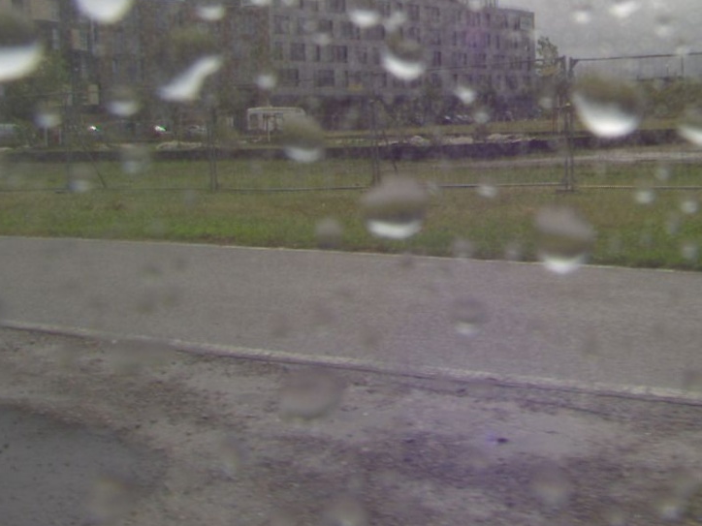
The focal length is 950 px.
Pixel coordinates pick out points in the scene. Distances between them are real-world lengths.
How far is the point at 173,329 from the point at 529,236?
3924mm

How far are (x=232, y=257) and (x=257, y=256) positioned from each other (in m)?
0.23

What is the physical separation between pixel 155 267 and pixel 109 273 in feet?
1.31

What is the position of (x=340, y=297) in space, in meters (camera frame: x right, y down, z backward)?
(-0.06, 0.25, -7.34)

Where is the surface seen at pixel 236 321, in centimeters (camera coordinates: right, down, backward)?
(-78, 38, -690)

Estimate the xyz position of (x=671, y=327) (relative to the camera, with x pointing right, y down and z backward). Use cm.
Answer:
(199, 39, -578)

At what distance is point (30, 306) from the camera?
26.0ft

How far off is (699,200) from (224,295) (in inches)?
253

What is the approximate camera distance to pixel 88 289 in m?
8.52

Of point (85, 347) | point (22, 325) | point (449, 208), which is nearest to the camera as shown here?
point (85, 347)

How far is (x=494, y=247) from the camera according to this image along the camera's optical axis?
8814mm

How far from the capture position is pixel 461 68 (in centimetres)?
1449

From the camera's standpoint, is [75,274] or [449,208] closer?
[75,274]

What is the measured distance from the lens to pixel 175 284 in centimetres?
829

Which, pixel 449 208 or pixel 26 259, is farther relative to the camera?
pixel 449 208

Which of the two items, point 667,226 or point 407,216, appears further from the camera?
point 407,216

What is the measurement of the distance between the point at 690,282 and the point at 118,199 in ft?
36.4

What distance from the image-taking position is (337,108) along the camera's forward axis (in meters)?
15.8

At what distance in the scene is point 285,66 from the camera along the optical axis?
48.5 meters

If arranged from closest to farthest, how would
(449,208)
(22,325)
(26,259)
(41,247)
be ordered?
(22,325) → (26,259) → (41,247) → (449,208)

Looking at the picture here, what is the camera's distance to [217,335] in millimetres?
6602

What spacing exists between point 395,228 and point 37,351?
4.23 metres

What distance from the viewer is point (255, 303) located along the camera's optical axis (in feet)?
24.2
